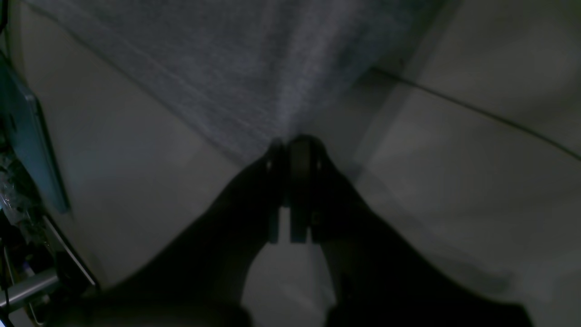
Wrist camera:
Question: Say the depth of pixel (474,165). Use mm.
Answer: About 79 mm from the camera.

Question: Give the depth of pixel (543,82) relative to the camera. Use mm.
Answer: The camera is 64 mm from pixel (543,82).

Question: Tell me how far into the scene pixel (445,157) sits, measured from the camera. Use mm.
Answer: The depth is 82 mm.

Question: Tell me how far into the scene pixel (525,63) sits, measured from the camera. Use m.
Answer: That's 0.065 m.

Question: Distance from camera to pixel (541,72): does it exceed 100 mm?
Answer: no

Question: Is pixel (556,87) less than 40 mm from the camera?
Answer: no

